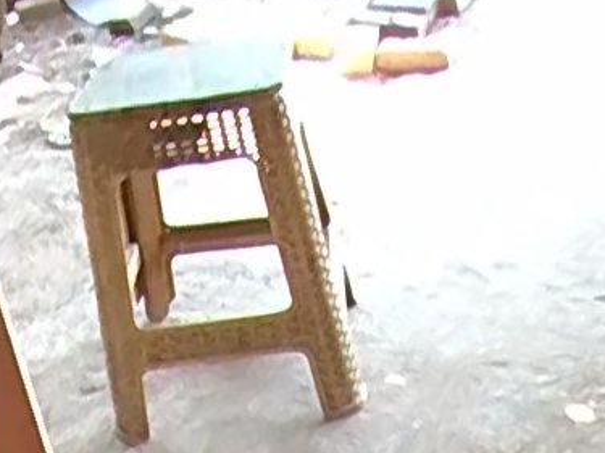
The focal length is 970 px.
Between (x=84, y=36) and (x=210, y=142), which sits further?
(x=84, y=36)

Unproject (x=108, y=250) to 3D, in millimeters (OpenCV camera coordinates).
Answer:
(-246, 31, 1242)

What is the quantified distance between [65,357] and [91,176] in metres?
0.44

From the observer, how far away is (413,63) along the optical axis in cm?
247.1

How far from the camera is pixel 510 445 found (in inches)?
47.81

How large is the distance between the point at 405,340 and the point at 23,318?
73.8 centimetres

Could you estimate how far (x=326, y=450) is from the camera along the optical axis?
49.37 inches

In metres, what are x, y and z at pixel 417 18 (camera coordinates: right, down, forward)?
(0.323, -0.586, 2.725)

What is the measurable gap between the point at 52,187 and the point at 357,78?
0.85 metres

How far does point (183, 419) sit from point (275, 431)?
162 millimetres

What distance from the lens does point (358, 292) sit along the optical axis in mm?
1587

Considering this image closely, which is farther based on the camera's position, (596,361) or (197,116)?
(596,361)

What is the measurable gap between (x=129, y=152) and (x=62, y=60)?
1.72m

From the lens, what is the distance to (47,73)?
2.78 m

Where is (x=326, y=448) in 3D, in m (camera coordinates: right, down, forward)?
(0.031, 0.288, 1.253)

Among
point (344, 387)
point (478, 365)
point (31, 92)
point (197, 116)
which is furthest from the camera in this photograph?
point (31, 92)

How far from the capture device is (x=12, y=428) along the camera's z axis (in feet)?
2.02

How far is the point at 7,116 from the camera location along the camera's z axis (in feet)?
8.27

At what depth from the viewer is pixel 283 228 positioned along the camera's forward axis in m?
1.24

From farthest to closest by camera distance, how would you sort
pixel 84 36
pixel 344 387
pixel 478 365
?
pixel 84 36
pixel 478 365
pixel 344 387

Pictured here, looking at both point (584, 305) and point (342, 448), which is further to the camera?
point (584, 305)

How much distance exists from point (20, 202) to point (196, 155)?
1.05 meters

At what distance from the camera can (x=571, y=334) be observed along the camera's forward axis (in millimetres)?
1408
